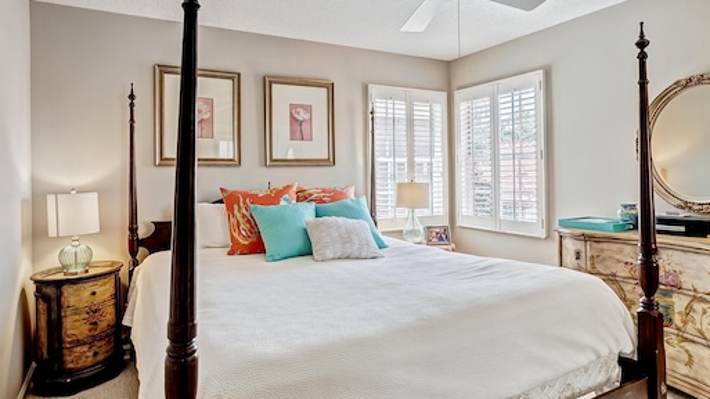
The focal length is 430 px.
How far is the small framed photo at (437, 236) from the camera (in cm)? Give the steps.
Opposite edges: (424, 235), (449, 235)
Actual size ≈ 26.4 cm
Size in the image = 449 − 424 = 25 px
Depth = focal length × actual size ÷ size in the image = 430 × 26.4 ÷ 25 = 454.1 cm
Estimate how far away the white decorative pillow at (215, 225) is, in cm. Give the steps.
Opposite edges: (212, 203), (212, 247)
Actual size ≈ 33.3 cm
Size in the image = 247 − 203 = 44 px
Depth = focal length × actual size ÷ size in the image = 430 × 33.3 ÷ 44 = 325.4 cm
